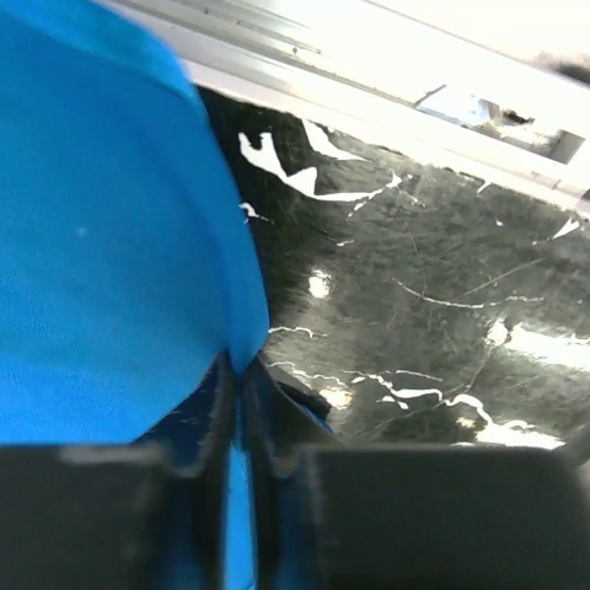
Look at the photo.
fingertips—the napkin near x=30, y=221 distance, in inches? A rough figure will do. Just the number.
3
